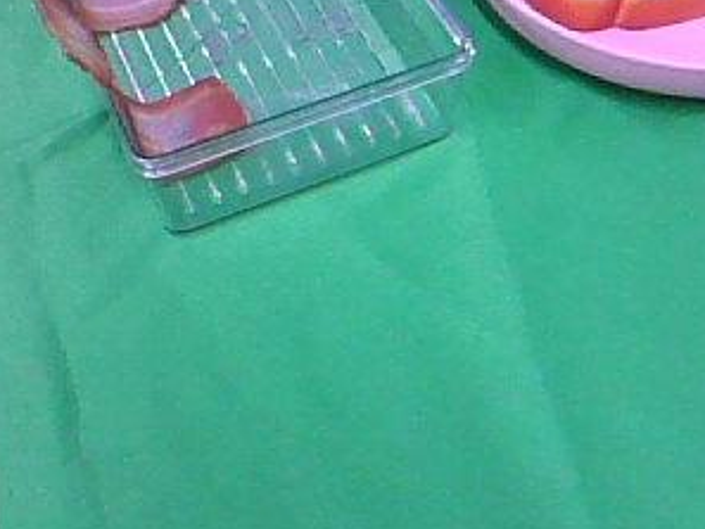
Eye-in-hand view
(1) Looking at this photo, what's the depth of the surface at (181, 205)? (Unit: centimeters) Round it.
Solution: It's roughly 44 centimeters from the lens.
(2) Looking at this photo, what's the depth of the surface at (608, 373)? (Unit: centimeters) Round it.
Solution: It's roughly 40 centimeters from the lens.
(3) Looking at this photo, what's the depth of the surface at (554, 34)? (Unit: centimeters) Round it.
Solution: It's roughly 47 centimeters from the lens.
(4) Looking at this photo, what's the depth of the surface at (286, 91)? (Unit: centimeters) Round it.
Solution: It's roughly 48 centimeters from the lens.
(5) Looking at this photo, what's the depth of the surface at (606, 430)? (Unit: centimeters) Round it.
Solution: It's roughly 39 centimeters from the lens.
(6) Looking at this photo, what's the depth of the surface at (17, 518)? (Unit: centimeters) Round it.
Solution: It's roughly 38 centimeters from the lens.
